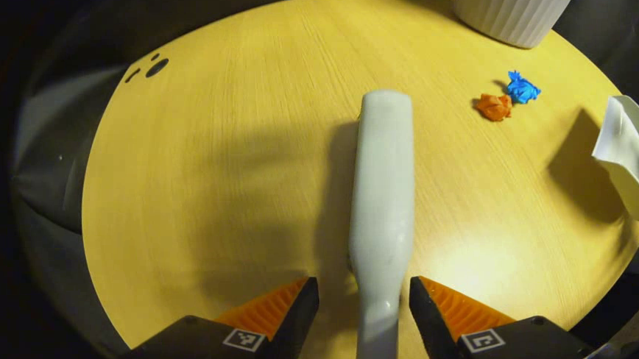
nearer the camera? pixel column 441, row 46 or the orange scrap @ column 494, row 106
The orange scrap @ column 494, row 106.
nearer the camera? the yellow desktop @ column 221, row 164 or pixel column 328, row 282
Pixel column 328, row 282.
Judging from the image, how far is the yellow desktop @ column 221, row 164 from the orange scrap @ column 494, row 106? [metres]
Roughly 0.263 meters.
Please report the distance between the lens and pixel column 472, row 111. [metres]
Roughly 0.185 meters.
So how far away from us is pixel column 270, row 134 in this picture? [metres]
Roughly 0.203 meters.
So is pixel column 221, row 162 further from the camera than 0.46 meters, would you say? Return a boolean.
False
